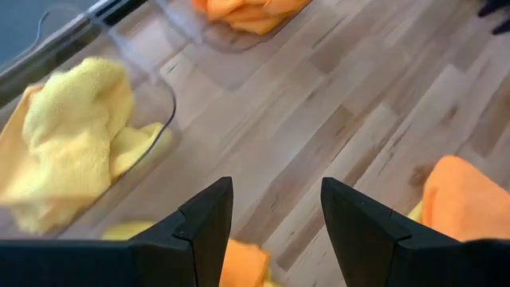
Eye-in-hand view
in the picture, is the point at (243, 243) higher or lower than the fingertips lower
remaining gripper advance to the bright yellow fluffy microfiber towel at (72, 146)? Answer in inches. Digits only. 6.1
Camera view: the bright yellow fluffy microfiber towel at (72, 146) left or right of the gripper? left
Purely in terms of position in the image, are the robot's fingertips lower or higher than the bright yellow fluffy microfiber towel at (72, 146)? lower
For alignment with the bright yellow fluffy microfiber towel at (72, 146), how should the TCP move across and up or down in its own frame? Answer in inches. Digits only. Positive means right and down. -8.1, 1.5
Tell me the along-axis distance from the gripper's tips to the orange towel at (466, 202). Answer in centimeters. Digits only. 18.1
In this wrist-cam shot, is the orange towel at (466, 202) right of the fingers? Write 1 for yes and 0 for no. 1
